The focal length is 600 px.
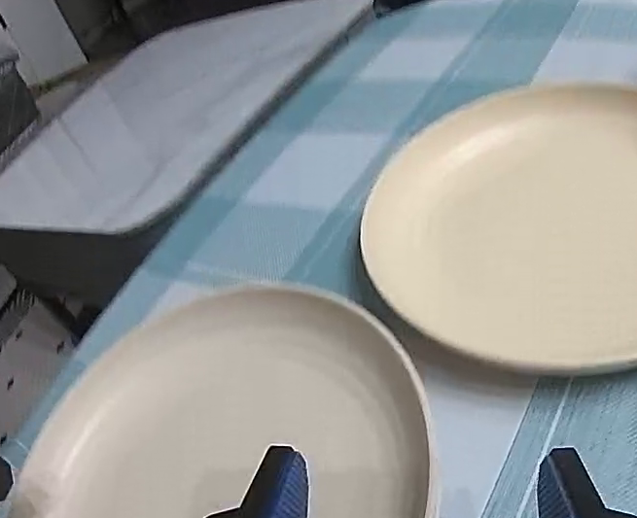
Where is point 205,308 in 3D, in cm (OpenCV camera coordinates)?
(-5.4, 2.3, 28.1)

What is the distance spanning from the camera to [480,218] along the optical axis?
0.291 meters

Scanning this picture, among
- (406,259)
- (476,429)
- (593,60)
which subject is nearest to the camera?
(476,429)

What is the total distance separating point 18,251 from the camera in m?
0.844

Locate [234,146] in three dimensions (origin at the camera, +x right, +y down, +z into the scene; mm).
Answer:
(-99, -130, 681)

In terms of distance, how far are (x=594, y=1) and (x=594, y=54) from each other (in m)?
0.109

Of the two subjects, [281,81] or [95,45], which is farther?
[95,45]

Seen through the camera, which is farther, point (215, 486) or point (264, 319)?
point (264, 319)

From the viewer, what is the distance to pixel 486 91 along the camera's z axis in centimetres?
38.5

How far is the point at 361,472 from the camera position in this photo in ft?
0.661

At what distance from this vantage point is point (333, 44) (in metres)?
0.807

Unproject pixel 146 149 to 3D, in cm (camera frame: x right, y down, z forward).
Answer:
(-22.8, -14.5, 75.4)

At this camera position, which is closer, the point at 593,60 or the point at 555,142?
the point at 555,142

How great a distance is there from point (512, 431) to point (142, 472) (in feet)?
0.526

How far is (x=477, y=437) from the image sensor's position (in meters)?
0.210

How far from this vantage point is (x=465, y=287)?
26.1cm

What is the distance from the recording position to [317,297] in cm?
25.0

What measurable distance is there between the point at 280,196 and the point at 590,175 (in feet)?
0.615

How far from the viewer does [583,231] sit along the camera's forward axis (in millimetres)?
261

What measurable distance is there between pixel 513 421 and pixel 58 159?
863 mm

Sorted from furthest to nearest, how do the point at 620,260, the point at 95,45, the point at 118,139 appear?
the point at 95,45 → the point at 118,139 → the point at 620,260

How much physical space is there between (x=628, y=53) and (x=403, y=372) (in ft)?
1.016

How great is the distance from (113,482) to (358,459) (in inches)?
4.78
